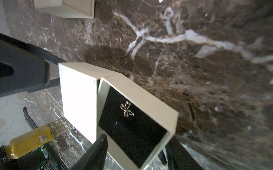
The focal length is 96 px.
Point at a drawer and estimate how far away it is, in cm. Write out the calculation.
Position in the image: (140, 91)
Edges: (97, 104), (162, 148)
Size in pixels = √((162 − 97)² + (148 − 104)²) = 78 px
Actual size ≈ 7.4 cm
Depth = focal length × actual size / size in pixels = 96 × 7.4 / 78 = 9.1 cm
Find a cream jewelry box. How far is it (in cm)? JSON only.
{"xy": [78, 103], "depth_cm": 11.7}
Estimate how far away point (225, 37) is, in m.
0.067
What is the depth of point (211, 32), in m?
0.070
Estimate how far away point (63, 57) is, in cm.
18.9
